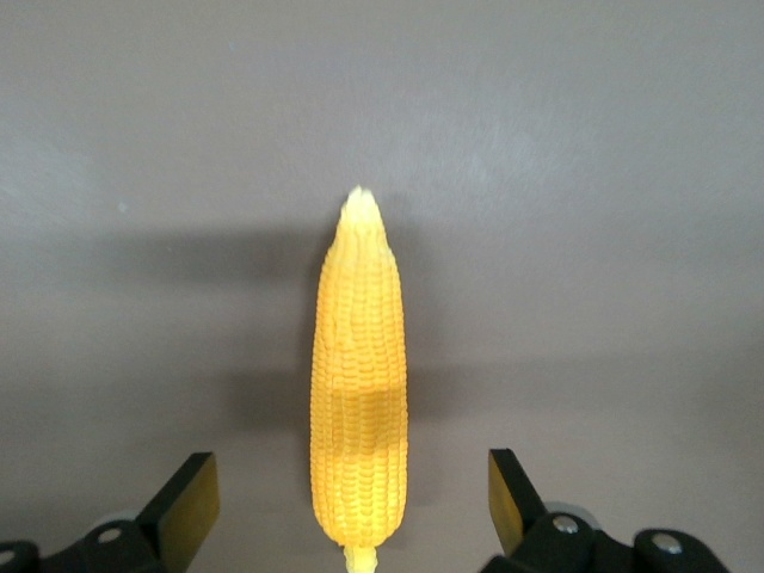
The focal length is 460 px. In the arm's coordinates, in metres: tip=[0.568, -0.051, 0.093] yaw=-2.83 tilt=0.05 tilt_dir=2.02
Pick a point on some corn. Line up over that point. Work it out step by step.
Corn: pixel (359, 414)
Going straight down, the gripper lands at: (359, 401)
Offset right in the image ≈ 0.000 m
Offset up in the image ≈ -0.007 m
Image right, in the arm's axes = (cos(yaw), sin(yaw)) = (cos(-2.83), sin(-2.83)) = (-0.952, -0.307)
Image up, in the arm's axes = (-sin(yaw), cos(yaw)) = (0.307, -0.952)
Move = offset right × image right + offset up × image up = 0.000 × (-0.952, -0.307) + (-0.007) × (0.307, -0.952) = (-0.002, 0.007) m
Target = tip + move = (0.568, -0.051) + (-0.002, 0.007) = (0.566, -0.044) m
Length of the move = √((-0.002)² + 0.007²) = 0.007 m
Lined up already (within 0.02 m)? 0.007 < 0.02, so yes
